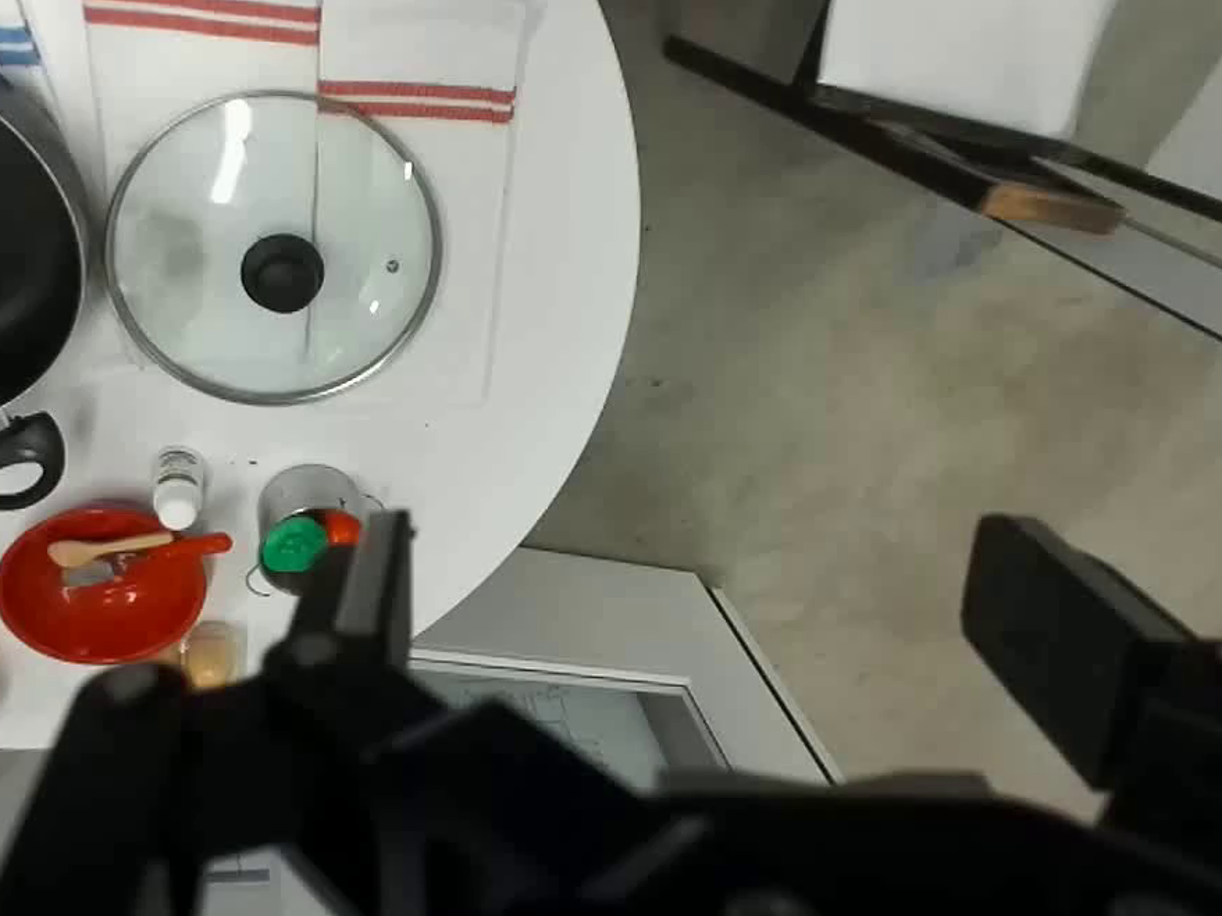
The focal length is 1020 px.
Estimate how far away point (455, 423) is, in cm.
87.0
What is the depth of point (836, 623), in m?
2.089
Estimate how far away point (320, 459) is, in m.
0.860
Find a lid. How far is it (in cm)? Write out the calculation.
Position in the image: (273, 213)
Opposite edges: (109, 247), (440, 247)
Size in the image = 440 − 109 = 331 px
Real size ≈ 24.0 cm
Depth = focal length × real size ÷ size in the image = 1020 × 24.0 ÷ 331 = 74.0 cm
